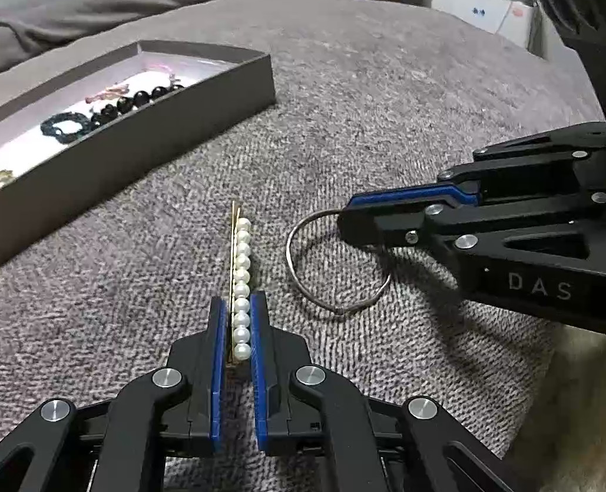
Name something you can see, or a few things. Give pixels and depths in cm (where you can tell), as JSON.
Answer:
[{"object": "ring", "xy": [333, 264]}, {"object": "pearl hair clip", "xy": [241, 282], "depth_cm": 12.9}, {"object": "bed", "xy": [387, 93], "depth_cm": 26.5}, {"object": "shallow grey tray", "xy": [99, 176], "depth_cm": 15.5}]

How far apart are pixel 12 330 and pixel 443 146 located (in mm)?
261

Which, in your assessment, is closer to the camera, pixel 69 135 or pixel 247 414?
pixel 247 414

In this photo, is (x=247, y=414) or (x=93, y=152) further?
(x=93, y=152)

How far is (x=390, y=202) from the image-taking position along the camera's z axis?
14.5cm

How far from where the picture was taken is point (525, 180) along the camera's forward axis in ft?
0.420

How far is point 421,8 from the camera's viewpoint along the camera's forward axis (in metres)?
0.532

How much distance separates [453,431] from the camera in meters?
0.066

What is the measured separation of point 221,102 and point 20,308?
154mm

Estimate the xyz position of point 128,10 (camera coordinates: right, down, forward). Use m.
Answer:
(-0.378, -0.539, 0.628)

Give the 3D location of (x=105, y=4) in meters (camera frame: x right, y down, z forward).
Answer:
(-0.425, -0.547, 0.594)

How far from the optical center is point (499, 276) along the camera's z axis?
0.092 m

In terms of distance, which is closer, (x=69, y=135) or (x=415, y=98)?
(x=69, y=135)

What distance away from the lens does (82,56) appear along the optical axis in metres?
0.446

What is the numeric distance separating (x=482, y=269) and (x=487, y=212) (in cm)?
2.4

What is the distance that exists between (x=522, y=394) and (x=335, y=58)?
0.309m

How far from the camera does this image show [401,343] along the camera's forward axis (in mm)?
133

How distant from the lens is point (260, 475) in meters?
0.099
